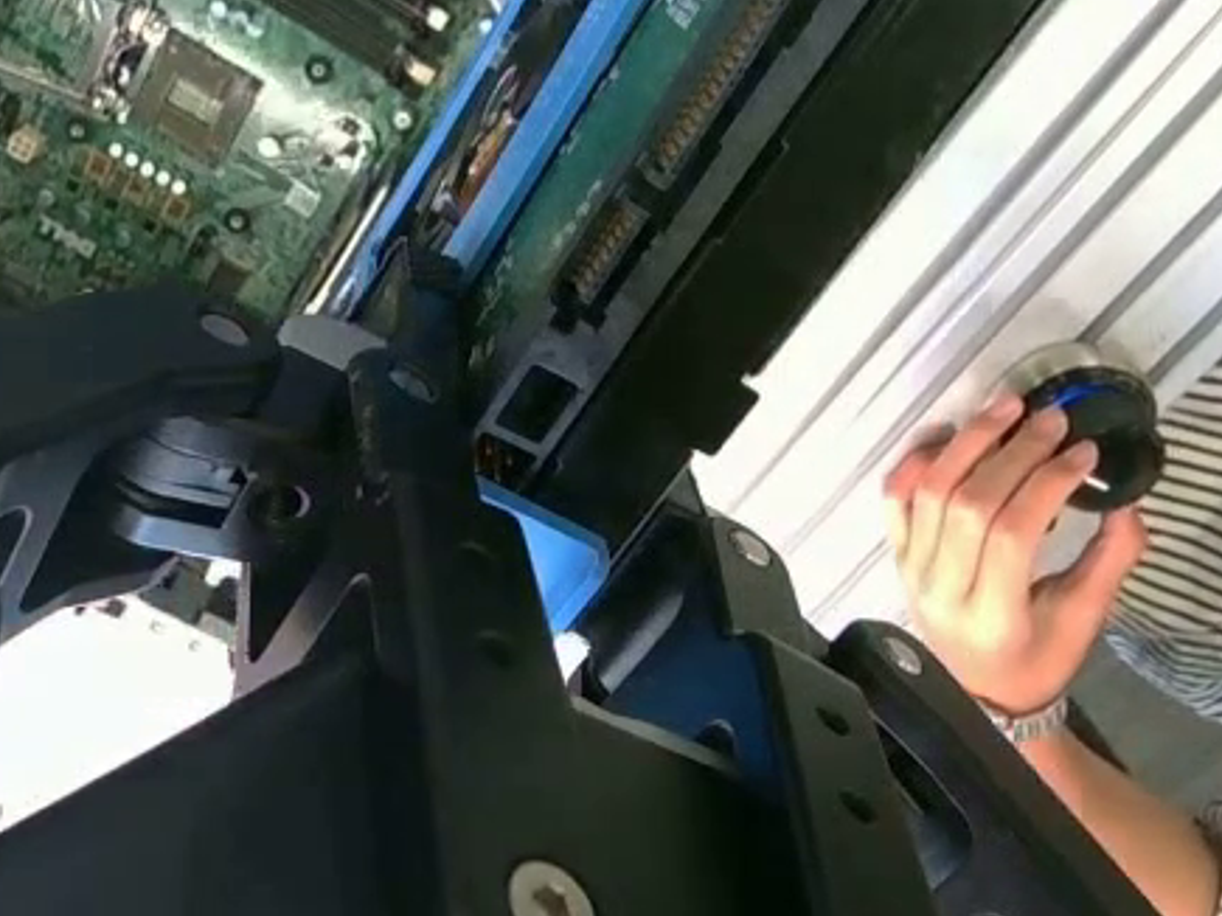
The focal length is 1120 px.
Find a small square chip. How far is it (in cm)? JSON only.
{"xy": [200, 96], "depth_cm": 45.8}
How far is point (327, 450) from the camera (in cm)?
11.7
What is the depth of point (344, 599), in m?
0.10
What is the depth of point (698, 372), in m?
0.12
